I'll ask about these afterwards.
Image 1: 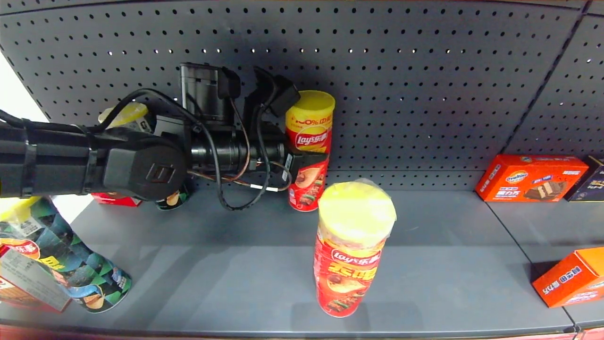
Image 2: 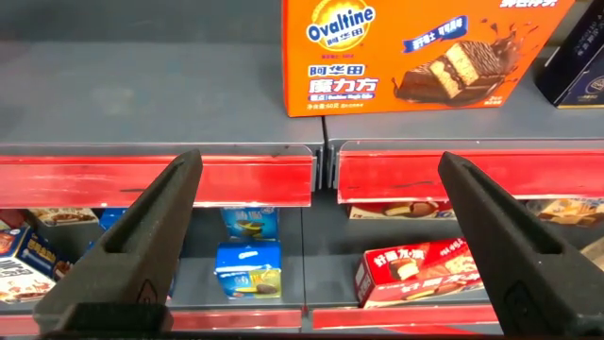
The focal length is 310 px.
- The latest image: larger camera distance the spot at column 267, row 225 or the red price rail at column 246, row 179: The spot at column 267, row 225
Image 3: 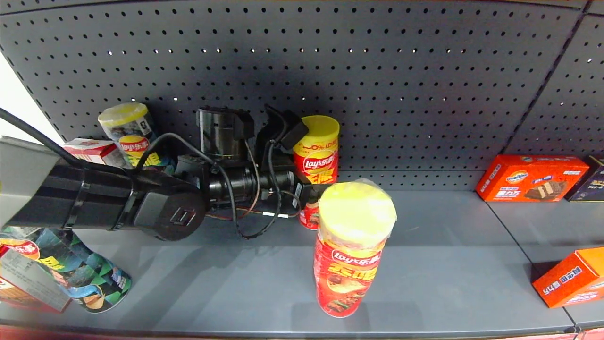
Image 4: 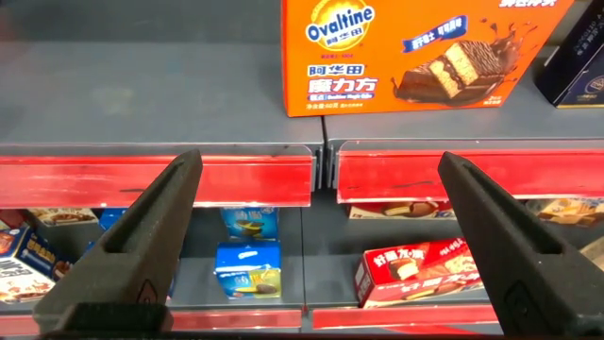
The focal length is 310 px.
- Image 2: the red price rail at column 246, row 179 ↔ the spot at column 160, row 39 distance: 19.0 cm
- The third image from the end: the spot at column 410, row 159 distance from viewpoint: 22.2 cm
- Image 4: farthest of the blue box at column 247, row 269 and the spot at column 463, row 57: The blue box at column 247, row 269
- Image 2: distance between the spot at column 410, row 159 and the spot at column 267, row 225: 37.6 cm
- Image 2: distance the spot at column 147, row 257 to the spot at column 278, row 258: 39.3 cm
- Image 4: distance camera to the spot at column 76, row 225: 60.2 cm
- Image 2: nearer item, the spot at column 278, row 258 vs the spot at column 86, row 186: The spot at column 86, row 186
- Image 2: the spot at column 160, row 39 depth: 30.7 cm
